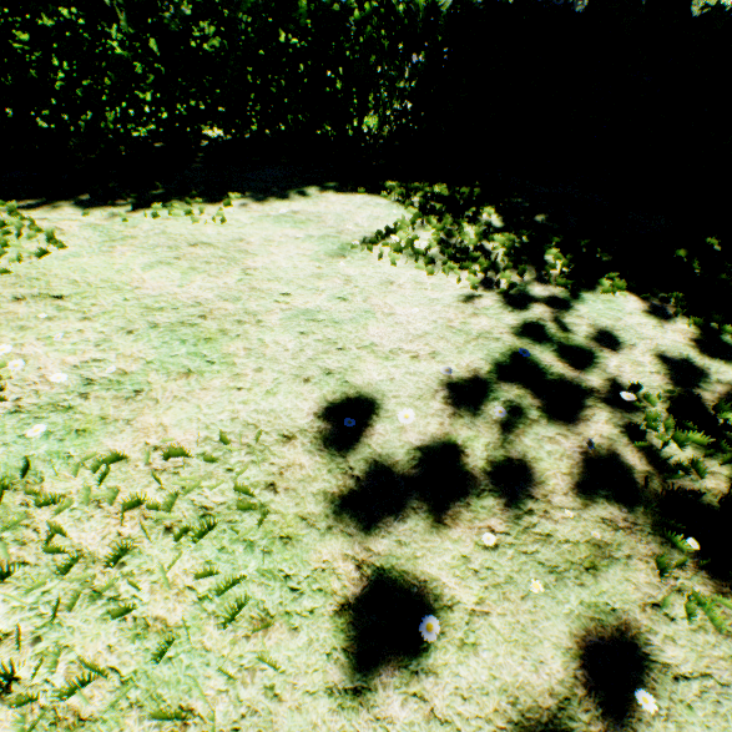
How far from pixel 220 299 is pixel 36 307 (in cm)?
120

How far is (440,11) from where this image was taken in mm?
6155

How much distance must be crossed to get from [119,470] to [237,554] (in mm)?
761

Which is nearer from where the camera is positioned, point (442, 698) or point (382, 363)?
point (442, 698)

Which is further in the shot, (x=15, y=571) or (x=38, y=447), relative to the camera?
(x=38, y=447)

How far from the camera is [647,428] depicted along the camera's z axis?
7.58 feet

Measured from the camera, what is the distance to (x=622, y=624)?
5.00ft

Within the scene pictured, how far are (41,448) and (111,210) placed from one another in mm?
3202

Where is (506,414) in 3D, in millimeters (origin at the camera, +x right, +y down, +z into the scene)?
(830, 284, 2327)

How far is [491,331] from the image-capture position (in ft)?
9.83

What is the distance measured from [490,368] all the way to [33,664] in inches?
101

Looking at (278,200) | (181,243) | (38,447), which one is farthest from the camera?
(278,200)

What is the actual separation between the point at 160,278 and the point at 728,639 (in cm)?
391

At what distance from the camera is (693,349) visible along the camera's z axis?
3.00 m

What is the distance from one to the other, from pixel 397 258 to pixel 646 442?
251 centimetres

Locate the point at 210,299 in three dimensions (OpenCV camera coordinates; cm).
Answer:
(-118, -50, 305)

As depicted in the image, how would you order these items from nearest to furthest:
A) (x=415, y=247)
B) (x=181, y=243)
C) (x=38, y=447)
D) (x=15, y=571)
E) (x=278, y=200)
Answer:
(x=15, y=571), (x=38, y=447), (x=181, y=243), (x=415, y=247), (x=278, y=200)

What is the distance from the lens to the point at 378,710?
133 centimetres

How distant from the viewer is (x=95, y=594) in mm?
1517

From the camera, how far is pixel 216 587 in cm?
161

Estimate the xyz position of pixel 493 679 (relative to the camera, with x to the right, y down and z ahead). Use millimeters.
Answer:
(449, 1102, 1393)

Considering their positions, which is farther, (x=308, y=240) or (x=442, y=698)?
(x=308, y=240)

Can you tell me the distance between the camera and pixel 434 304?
3.23 meters
